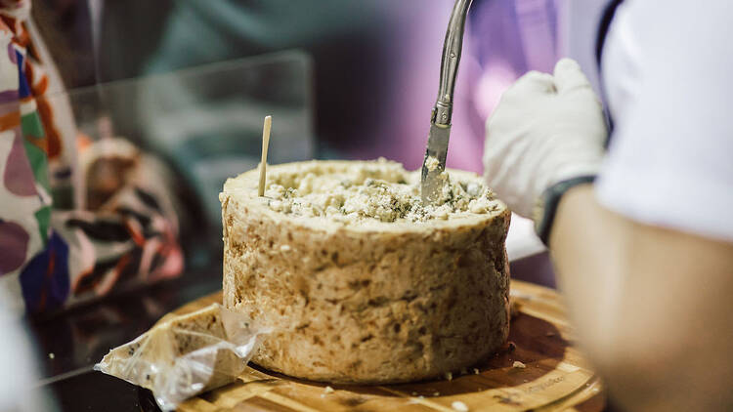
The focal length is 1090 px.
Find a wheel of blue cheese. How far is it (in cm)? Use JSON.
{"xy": [366, 270], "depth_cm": 73.4}
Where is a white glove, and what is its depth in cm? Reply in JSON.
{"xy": [542, 135], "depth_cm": 62.9}
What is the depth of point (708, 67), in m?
0.52
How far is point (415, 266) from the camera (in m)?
0.74
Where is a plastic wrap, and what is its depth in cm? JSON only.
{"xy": [186, 354], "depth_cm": 74.2}
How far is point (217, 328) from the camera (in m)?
0.76
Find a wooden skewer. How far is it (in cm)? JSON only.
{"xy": [264, 152], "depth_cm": 79.8}
